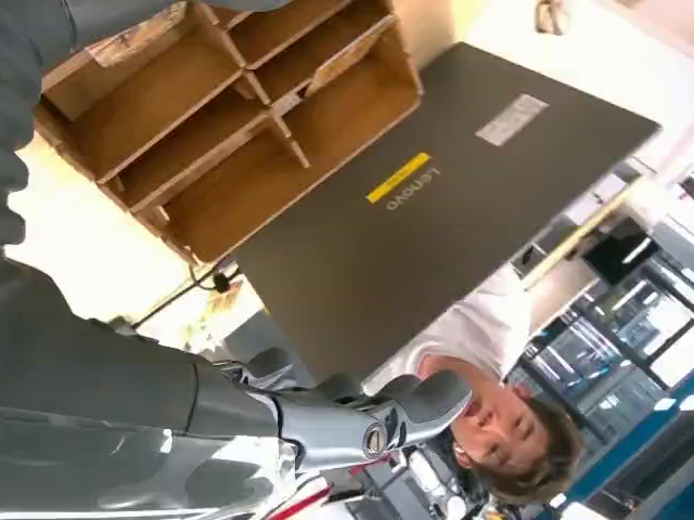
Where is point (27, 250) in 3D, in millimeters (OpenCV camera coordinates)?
(-263, -7, 381)

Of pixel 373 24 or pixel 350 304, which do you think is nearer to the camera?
pixel 373 24

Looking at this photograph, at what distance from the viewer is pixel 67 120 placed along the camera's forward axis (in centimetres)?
27.8

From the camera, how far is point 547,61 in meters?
0.688

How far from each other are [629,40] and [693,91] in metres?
0.097

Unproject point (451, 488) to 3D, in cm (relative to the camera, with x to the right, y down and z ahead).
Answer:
(41.9, 91.5, 186.5)

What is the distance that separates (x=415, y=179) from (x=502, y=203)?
87 mm

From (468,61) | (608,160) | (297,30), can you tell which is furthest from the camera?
(468,61)

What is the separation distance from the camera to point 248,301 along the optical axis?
2.294 ft

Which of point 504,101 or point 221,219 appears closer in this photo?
point 221,219

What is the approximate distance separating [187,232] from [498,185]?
266 mm

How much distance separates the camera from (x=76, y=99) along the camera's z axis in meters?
0.275

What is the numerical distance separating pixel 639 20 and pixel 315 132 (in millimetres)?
466

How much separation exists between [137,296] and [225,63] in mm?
339

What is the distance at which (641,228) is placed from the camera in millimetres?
2885

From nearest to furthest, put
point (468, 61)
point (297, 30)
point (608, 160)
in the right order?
point (297, 30) < point (608, 160) < point (468, 61)

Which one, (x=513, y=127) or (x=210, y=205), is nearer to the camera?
(x=210, y=205)

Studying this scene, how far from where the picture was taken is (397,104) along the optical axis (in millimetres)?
334

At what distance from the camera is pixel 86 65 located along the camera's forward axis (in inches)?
10.53

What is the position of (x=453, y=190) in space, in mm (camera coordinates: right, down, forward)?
(98, -64, 432)

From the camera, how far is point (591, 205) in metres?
2.615

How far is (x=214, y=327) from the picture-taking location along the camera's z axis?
67.0 centimetres

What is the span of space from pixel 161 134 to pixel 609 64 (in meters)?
0.605
